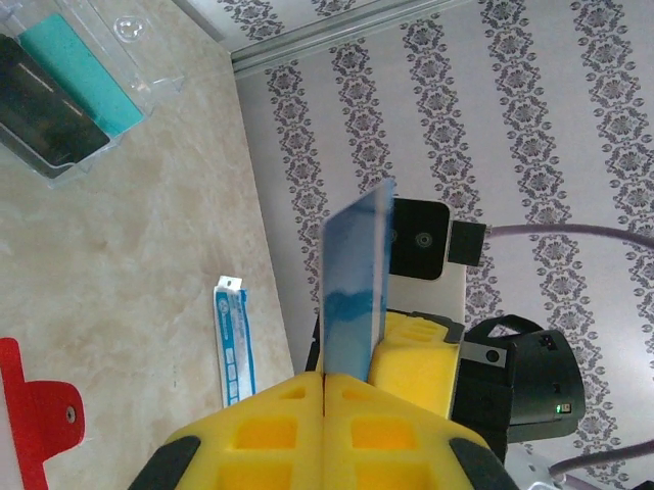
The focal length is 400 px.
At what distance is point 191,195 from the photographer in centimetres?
50.6

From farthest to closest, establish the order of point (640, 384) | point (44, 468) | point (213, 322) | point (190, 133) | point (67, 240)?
1. point (640, 384)
2. point (190, 133)
3. point (213, 322)
4. point (67, 240)
5. point (44, 468)

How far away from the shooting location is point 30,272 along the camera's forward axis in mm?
277

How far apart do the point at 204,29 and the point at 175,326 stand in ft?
1.686

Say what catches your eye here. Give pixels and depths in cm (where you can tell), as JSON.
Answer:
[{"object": "clear tray", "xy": [144, 42]}, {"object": "teal-and-black card", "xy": [63, 83], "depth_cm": 27.4}]

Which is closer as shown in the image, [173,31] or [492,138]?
[173,31]

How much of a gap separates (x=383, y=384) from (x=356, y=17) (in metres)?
0.755

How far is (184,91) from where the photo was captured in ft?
1.775

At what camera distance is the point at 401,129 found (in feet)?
2.400

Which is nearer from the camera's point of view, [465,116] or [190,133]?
[190,133]

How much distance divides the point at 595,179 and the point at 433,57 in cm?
34.2

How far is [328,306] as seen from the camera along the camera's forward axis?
3.86 inches

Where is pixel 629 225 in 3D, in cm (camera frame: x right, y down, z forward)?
(49.6, -3.7, 63.7)

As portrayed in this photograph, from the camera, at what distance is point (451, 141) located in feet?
2.326

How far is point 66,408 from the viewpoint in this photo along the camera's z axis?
0.758 feet

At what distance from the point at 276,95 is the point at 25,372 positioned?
26.15 inches

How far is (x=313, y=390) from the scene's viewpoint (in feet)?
0.263

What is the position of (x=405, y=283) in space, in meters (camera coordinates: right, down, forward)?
(0.045, 0.019, 0.214)
